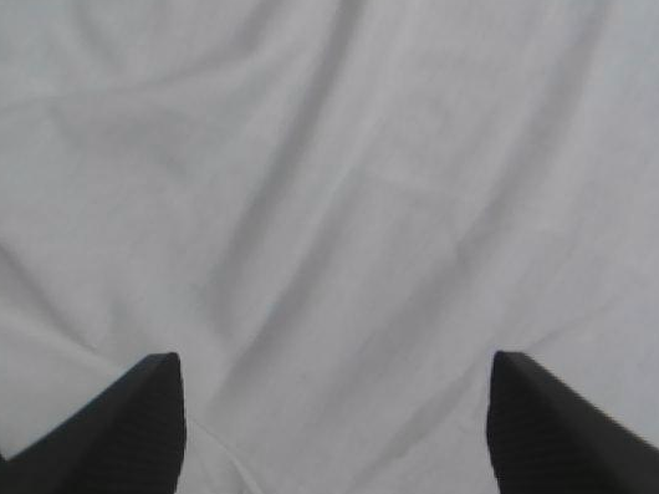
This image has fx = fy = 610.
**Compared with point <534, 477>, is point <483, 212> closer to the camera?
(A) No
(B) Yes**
A

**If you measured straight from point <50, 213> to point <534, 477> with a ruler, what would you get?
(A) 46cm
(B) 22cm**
B

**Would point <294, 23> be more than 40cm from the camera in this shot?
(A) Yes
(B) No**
B

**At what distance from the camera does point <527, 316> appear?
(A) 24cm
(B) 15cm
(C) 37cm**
A

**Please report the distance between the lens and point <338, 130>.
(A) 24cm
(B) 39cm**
A

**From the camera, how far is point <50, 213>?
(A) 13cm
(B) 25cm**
B

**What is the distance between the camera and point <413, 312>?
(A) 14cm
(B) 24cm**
B

